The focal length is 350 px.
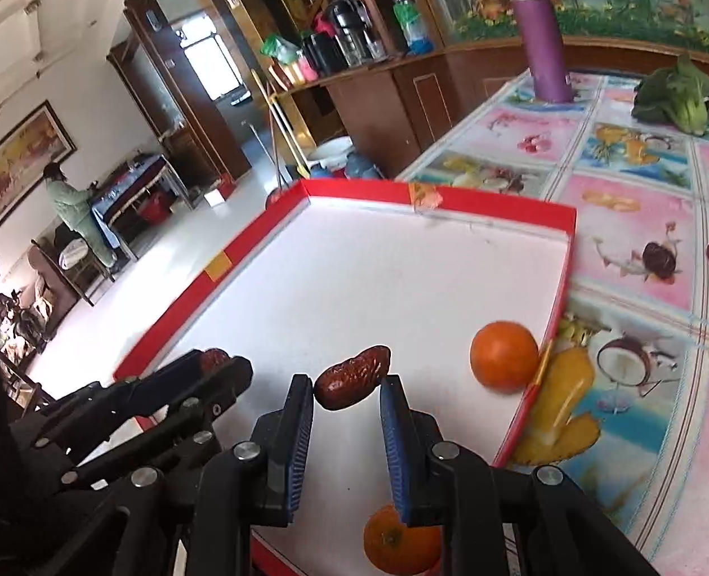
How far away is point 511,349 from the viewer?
0.460 feet

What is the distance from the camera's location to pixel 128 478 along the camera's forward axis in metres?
0.059

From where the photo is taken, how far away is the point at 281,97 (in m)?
1.820

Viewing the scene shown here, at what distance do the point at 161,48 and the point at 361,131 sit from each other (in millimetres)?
2666

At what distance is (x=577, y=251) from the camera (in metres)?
0.204

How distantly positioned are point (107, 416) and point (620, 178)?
0.407m

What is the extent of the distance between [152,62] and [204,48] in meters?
1.821

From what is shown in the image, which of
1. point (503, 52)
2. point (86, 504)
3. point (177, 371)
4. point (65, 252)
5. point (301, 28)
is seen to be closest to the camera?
point (86, 504)

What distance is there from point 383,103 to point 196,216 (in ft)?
7.973

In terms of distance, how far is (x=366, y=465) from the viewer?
151mm

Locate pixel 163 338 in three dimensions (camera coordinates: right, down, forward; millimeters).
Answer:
(-160, 42, 258)

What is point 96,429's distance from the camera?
11.9 centimetres

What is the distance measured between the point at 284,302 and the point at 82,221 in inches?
141.84

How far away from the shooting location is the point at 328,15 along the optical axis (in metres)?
1.399

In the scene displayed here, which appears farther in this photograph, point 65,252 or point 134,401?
point 65,252

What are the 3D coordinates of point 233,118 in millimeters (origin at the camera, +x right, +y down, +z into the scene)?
(-1555, -2209, 3928)

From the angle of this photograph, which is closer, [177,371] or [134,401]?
[134,401]

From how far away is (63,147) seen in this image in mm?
3083

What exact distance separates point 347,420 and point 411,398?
3.6 cm

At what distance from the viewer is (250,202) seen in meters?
2.741

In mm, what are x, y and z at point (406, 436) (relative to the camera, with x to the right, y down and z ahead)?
(14, 39, 85)

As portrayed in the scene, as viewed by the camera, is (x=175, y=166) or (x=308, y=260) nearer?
(x=308, y=260)

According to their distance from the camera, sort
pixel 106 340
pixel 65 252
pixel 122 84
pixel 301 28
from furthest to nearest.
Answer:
1. pixel 122 84
2. pixel 65 252
3. pixel 106 340
4. pixel 301 28
